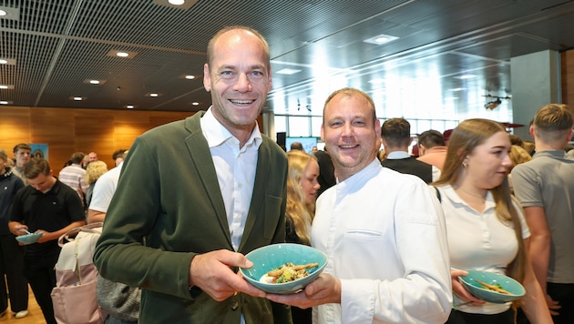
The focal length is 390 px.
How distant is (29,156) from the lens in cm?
556

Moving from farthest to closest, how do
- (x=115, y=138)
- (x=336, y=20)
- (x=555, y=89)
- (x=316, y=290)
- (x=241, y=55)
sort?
(x=115, y=138), (x=555, y=89), (x=336, y=20), (x=241, y=55), (x=316, y=290)

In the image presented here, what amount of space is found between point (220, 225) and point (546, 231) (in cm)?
210

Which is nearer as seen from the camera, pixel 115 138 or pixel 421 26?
pixel 421 26

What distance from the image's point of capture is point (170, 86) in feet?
26.2

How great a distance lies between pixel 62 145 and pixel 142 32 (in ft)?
24.2

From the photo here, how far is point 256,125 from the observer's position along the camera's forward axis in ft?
4.72

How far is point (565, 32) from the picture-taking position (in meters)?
5.52

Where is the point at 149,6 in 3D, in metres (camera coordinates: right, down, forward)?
(-1.34, -1.52, 3.83)

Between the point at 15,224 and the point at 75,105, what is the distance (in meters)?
7.16

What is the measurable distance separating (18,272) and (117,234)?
440 cm

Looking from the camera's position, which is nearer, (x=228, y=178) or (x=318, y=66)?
(x=228, y=178)

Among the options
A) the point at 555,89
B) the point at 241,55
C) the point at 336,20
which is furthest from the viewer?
the point at 555,89

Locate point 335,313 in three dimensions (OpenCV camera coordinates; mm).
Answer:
(166, 515, 1331)

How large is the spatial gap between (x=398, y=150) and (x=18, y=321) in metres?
4.49

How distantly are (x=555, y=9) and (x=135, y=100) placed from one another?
863 centimetres

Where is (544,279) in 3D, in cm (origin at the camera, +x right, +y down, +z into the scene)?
(155, 71, 236)

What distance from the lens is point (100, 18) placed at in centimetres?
406

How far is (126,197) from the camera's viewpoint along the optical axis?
1.13 meters

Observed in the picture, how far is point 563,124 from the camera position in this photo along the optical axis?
2.48 meters

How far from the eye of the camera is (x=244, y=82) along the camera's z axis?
4.05 ft

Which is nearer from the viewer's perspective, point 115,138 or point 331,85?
point 331,85

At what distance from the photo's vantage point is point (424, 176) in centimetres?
323
